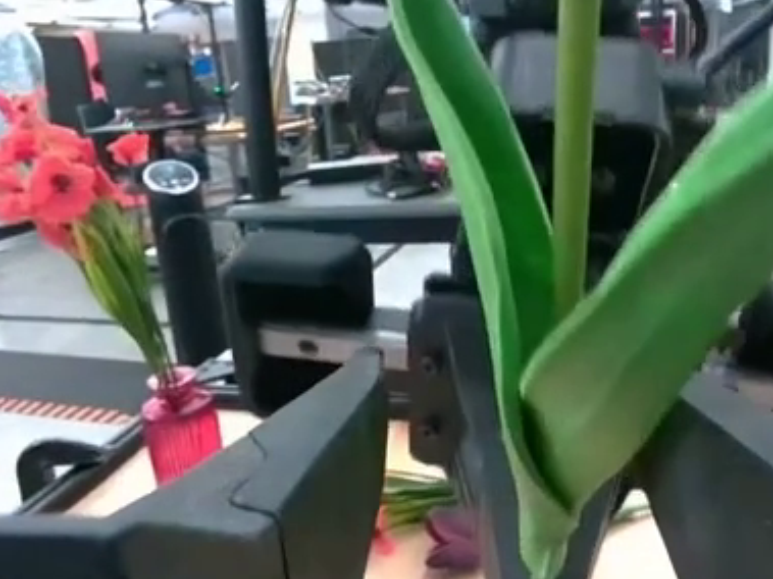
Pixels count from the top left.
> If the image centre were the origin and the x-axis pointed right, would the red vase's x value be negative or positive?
Negative
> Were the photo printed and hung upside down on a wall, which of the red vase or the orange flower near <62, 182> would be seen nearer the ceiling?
The red vase
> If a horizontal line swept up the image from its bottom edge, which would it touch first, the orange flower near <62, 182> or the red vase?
The red vase
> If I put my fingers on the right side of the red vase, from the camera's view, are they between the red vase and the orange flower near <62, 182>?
No
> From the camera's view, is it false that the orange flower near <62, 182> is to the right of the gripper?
Yes
